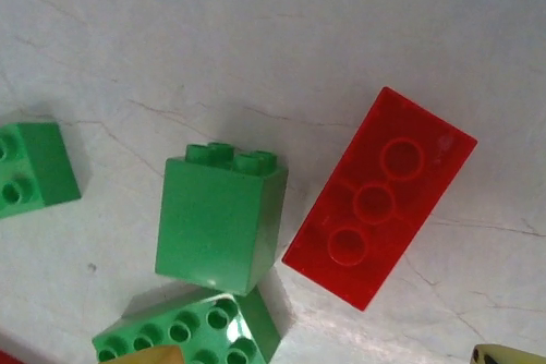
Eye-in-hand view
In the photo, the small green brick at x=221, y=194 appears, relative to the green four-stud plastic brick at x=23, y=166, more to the right.
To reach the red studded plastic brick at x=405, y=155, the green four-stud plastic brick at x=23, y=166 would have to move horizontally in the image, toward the right.
